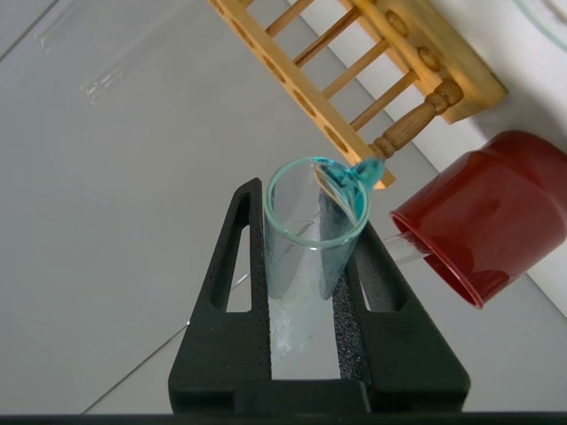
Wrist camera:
* **the dark red cup longest dimension:** 11 cm
